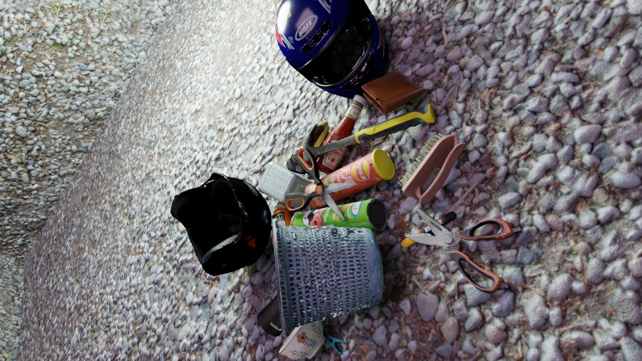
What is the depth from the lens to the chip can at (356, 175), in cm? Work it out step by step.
Edge pixels: (309, 202), (394, 167)
Actual size across the line of sight ≈ 20.9 cm
Size in pixels = √((394 − 309)² + (202 − 167)²) = 92 px
Focal length ≈ 460 px
Depth = focal length × actual size ÷ size in pixels = 460 × 20.9 ÷ 92 = 104.5 cm
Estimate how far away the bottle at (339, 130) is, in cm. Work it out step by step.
Edge pixels: (360, 95), (322, 172)
Actual size across the line of sight ≈ 21.0 cm
Size in pixels = √((360 − 322)² + (172 − 95)²) = 86 px
Depth = focal length × actual size ÷ size in pixels = 460 × 21.0 ÷ 86 = 112.3 cm
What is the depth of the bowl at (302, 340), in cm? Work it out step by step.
Edge pixels: (319, 321), (291, 359)
Actual size across the line of sight ≈ 10.1 cm
Size in pixels = √((319 − 291)² + (359 − 321)²) = 47 px
Depth = focal length × actual size ÷ size in pixels = 460 × 10.1 ÷ 47 = 98.9 cm
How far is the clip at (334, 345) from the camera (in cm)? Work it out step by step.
Edge pixels: (325, 335), (346, 343)
Actual size across the line of sight ≈ 4.6 cm
Size in pixels = √((346 − 325)² + (343 − 335)²) = 22 px
Depth = focal length × actual size ÷ size in pixels = 460 × 4.6 ÷ 22 = 96.2 cm
